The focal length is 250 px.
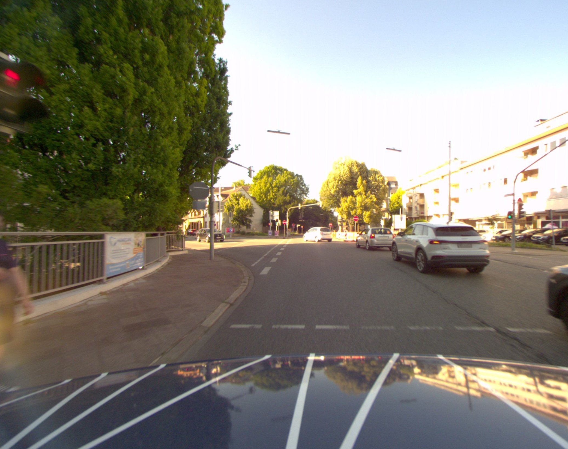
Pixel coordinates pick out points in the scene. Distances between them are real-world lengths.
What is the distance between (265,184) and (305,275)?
6230 cm

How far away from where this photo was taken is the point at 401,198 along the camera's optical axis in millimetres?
70735

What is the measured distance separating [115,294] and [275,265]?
5.96m

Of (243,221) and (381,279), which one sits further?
(243,221)

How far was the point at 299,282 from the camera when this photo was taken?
24.5ft

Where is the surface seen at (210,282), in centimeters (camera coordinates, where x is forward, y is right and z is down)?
(759, -211, 172)

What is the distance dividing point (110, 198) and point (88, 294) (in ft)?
16.7

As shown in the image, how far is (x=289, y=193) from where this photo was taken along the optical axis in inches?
2615

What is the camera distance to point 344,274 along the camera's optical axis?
861 cm

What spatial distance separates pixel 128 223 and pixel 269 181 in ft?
210

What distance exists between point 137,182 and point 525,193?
3975 centimetres

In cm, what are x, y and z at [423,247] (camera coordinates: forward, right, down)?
(699, 422, 70)

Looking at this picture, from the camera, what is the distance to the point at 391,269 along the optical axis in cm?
931

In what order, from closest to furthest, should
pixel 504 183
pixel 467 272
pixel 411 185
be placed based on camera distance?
pixel 467 272
pixel 504 183
pixel 411 185

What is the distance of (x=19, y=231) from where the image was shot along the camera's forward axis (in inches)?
285

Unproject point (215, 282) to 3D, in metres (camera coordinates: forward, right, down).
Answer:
(7.73, -1.98, 1.74)

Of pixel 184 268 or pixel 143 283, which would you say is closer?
pixel 143 283

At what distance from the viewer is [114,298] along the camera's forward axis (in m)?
6.01

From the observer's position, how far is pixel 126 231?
996 centimetres

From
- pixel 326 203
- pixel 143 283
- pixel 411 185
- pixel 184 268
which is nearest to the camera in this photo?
pixel 143 283

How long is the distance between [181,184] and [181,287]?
837cm

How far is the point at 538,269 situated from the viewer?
868cm

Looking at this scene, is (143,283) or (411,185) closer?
(143,283)
